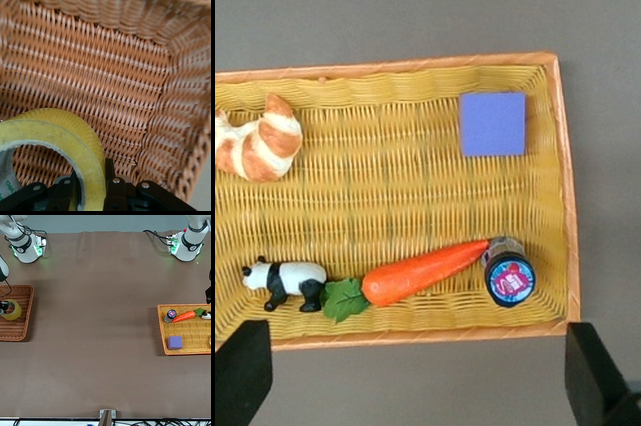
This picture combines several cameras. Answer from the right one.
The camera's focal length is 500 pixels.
1. am I lined up on the orange-yellow tray seen at (567, 181) to within 50 mm
no
2. Robot self-check: advance 790 mm in gripper direction; still short of the orange-yellow tray seen at (567, 181)?
no
